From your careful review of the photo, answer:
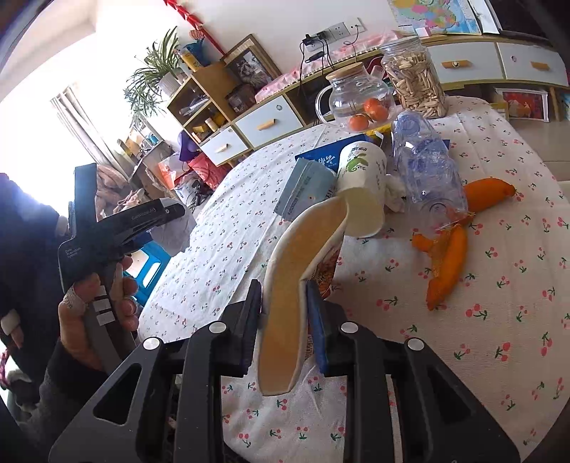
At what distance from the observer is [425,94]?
10.52 inches

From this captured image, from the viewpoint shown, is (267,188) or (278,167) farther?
(278,167)

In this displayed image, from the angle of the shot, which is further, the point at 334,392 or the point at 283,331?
the point at 334,392

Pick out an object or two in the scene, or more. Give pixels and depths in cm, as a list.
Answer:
- white paper cup (363, 189): 14.7 cm
- crushed plastic bottle (428, 167): 14.8 cm

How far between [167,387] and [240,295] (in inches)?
8.59

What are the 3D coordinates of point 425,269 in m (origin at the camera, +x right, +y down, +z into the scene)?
(0.122, 0.032, 0.162)

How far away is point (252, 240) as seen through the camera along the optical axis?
1.114 ft

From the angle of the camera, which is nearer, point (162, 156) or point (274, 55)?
point (274, 55)

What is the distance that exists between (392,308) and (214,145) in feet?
4.782

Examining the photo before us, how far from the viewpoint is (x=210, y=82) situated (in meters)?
1.014

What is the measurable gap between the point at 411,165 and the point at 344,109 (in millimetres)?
283

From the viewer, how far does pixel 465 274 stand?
0.439ft

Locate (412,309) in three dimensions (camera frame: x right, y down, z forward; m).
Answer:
(0.102, 0.061, 0.147)

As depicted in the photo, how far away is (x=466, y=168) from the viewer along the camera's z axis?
0.190m

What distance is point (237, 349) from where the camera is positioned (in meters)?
0.071

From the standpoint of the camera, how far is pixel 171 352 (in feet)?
0.219

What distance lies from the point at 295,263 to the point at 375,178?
3.89 inches

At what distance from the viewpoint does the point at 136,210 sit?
177mm
